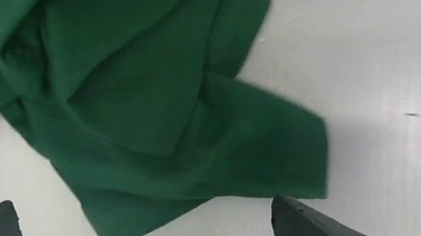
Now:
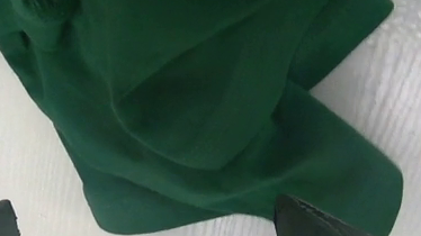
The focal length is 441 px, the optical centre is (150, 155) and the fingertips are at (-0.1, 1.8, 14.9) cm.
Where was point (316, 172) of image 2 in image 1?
[249, 136]
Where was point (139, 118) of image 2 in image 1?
[89, 115]
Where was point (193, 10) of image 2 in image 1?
[106, 28]
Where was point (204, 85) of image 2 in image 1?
[137, 85]
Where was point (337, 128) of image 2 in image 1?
[255, 97]
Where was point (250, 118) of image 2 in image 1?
[182, 105]
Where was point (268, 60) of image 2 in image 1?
[183, 58]
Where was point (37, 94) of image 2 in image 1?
[34, 141]
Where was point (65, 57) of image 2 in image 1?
[49, 106]
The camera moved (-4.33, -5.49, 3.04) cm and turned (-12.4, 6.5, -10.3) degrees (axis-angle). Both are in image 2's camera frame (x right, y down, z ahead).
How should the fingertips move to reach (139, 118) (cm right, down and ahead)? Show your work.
In image 1: (89, 115)
Lens distortion: small
Corrected for the turn = (89, 115) rotated by (12.4, -6.5, 10.3) degrees = (51, -2)
Parallax in y = -2 − 118 = -120 px
Pixels from centre = -2 − 155 = -157 px
Depth = (focal length × move down − pixels from centre × move ahead) / parallax = (441 × (-5.49) − (-157) × 3.04) / (-120) = (-2421.09 − (-477.28)) / (-120) = -1943.81 / (-120) = 16.2 cm
Right of the camera = (x − centre x) × depth / focal length = (139 − 150) × 16.2 / 441 = -0.4 cm
Down from the camera = (y − centre y) × depth / focal length = (118 − 155) × 16.2 / 441 = -1.4 cm
Offset = (right, down, depth) − fingertips = (-0.4, -1.4, 16.2) − (-0.1, 1.8, 14.9) = (-0.3, -3.2, 1.3) cm
Between the fingers? no
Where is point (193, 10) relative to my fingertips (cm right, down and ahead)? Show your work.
In image 1: (106, 28)
Lens distortion: small
Corrected for the turn = (106, 28) rotated by (12.4, -6.5, 10.3) degrees = (84, -98)
Parallax in x = 84 − 193 = -109 px
Pixels from centre = 84 − 150 = -66 px
Depth = (focal length × move right − pixels from centre × move ahead) / parallax = (441 × (-4.33) − (-66) × 3.04) / (-109) = (-1909.53 − (-200.64)) / (-109) = -1708.89 / (-109) = 15.7 cm
Right of the camera = (x − centre x) × depth / focal length = (193 − 150) × 15.7 / 441 = 1.5 cm
Down from the camera = (y − centre y) × depth / focal length = (10 − 155) × 15.7 / 441 = -5.2 cm
Offset = (right, down, depth) − fingertips = (1.5, -5.2, 15.7) − (-0.1, 1.8, 14.9) = (1.6, -7.0, 0.8) cm
Between the fingers? no
